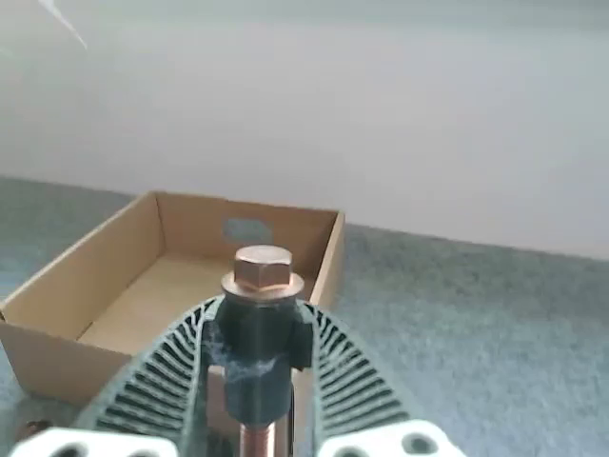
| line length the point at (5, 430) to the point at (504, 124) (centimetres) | 45 |
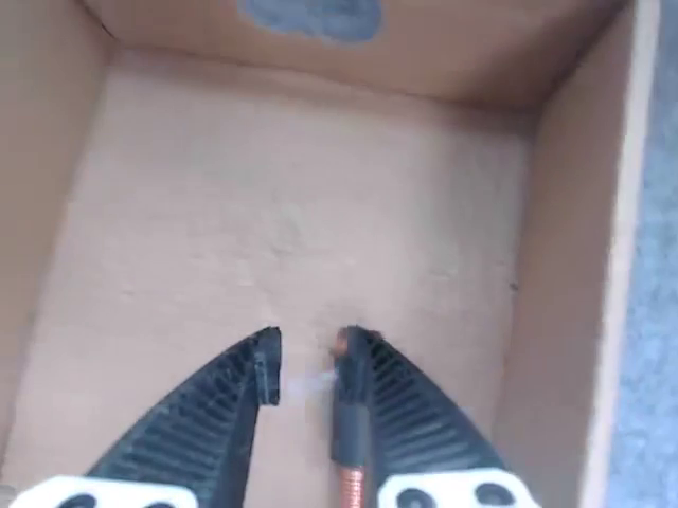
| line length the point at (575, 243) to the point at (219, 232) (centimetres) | 13 |
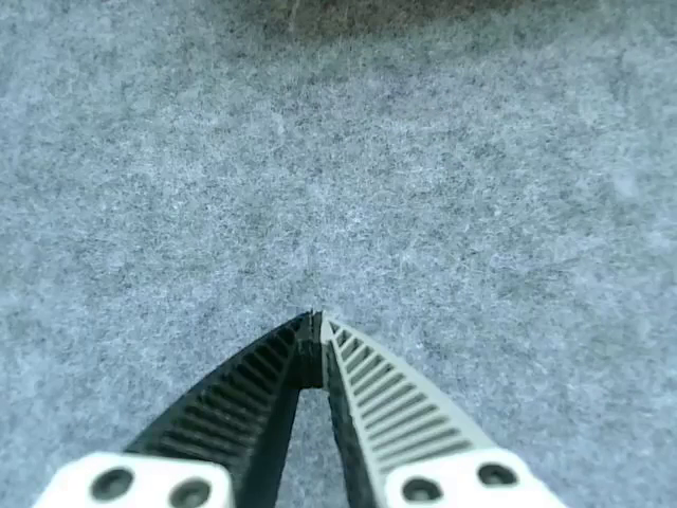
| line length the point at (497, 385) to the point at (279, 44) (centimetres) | 12 |
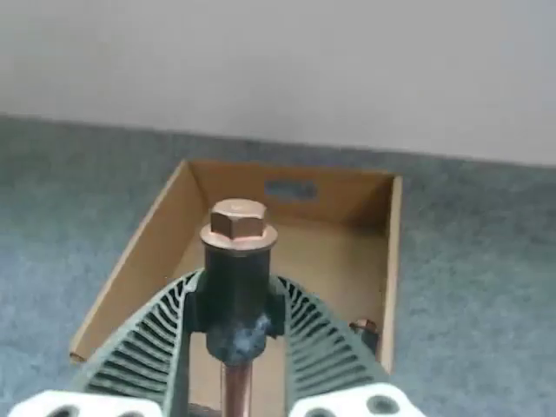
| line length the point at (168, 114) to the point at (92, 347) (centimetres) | 35 |
